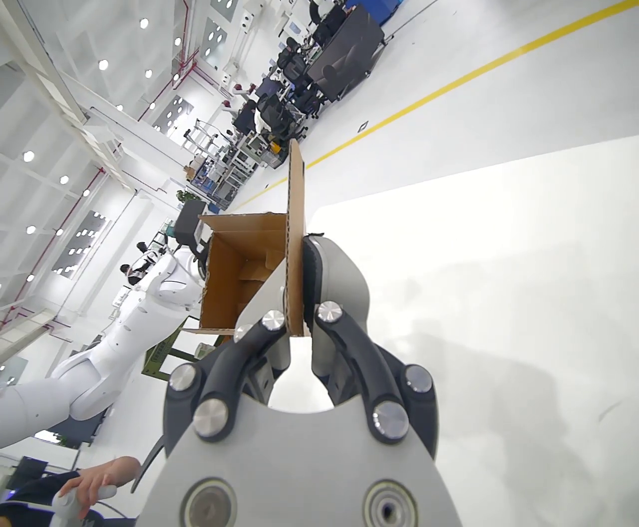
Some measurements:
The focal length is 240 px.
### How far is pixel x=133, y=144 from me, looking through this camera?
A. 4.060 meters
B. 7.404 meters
A.

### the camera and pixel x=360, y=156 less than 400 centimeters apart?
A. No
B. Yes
B.

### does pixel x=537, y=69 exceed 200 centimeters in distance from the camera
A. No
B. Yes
A.

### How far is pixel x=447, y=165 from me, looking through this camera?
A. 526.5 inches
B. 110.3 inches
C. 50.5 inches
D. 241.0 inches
C.

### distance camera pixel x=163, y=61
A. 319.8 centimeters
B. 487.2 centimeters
B.

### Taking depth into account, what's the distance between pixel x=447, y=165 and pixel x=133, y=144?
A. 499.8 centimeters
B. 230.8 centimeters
A.

